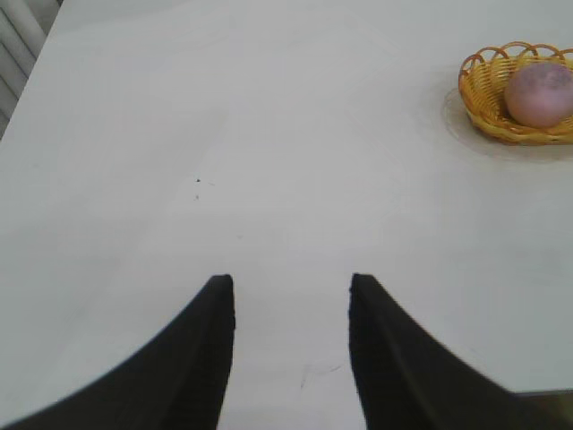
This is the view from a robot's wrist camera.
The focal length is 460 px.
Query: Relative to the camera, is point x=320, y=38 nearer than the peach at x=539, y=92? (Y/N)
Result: N.
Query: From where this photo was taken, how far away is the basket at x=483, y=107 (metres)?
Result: That's 0.45 m.
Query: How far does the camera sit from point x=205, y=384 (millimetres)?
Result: I'd estimate 89 mm.
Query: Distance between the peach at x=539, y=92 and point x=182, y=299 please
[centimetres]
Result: Close to 35 cm.
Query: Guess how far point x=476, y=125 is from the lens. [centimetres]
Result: It's roughly 44 cm from the lens.
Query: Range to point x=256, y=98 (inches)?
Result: The depth is 19 in.
